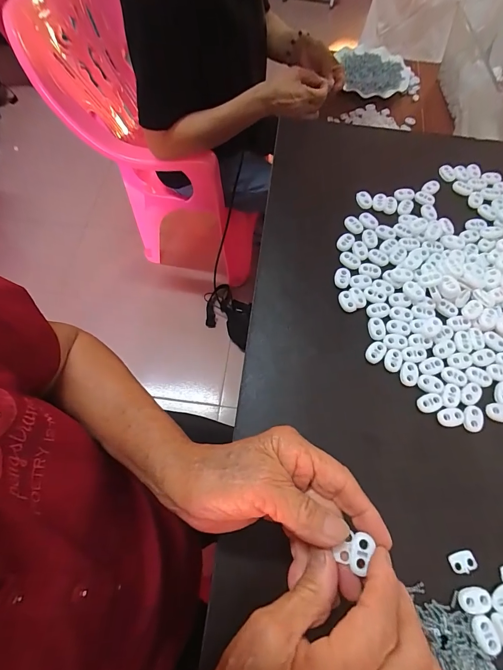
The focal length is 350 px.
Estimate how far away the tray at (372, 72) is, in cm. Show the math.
Edges: (344, 72), (410, 72)
True size ~ 15.4 cm
Apparent size = 410 - 344 = 66 px
Depth = focal length * true size / apparent size = 350 * 15.4 / 66 = 81.7 cm
